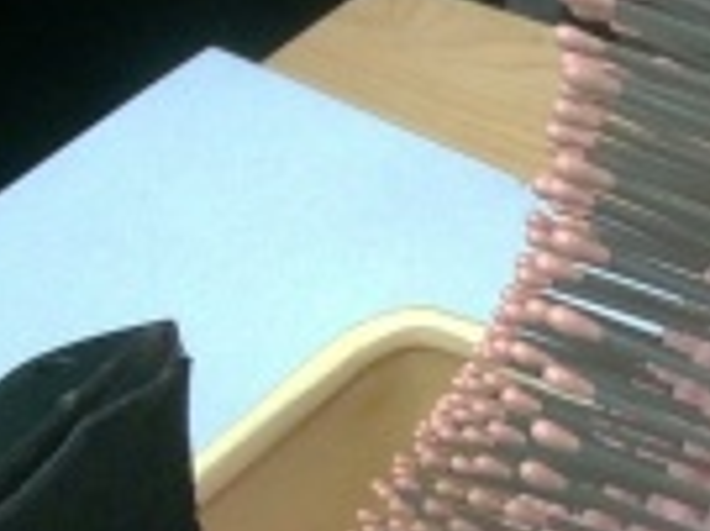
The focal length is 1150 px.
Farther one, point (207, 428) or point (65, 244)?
Point (65, 244)
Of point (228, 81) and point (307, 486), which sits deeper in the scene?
Point (228, 81)
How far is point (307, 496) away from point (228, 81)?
0.321 m
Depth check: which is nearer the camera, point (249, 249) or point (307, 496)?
Point (307, 496)
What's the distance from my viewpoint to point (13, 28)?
1.212 m
